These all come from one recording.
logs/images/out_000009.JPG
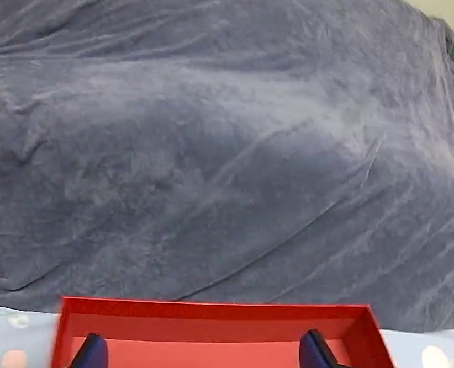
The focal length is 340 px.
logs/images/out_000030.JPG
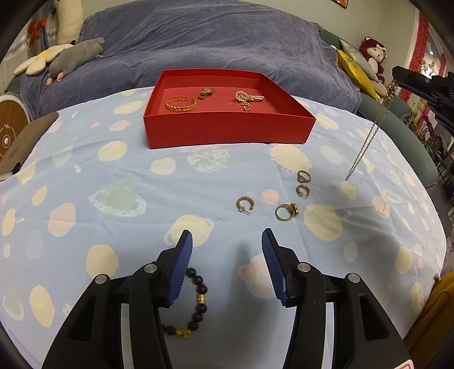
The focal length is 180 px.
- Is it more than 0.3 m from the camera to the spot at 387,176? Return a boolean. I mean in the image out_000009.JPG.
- true
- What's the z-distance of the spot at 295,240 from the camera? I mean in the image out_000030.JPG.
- Relative to the camera, the spot at 295,240 sits at a depth of 0.16 m.
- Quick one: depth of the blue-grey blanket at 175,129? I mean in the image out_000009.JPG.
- The distance from the camera to the blue-grey blanket at 175,129 is 0.62 m.
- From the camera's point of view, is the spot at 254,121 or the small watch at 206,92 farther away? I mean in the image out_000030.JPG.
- From the camera's viewpoint, the farther of the small watch at 206,92 and the spot at 254,121 is the small watch at 206,92.
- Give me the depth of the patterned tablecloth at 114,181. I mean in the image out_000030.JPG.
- The distance between the lens and the patterned tablecloth at 114,181 is 0.17 m.
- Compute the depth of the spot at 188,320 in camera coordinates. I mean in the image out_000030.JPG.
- The z-distance from the camera to the spot at 188,320 is 0.10 m.
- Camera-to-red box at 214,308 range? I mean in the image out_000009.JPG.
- The red box at 214,308 sits 0.22 m from the camera.
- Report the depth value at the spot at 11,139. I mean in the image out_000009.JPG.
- The spot at 11,139 appears at a camera distance of 0.55 m.
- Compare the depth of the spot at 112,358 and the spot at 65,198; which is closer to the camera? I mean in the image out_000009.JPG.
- Of the two, the spot at 112,358 and the spot at 65,198, the one nearest the camera is the spot at 112,358.
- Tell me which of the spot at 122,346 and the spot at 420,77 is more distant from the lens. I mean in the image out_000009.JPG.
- Of the spot at 122,346 and the spot at 420,77, the one sitting further away is the spot at 420,77.
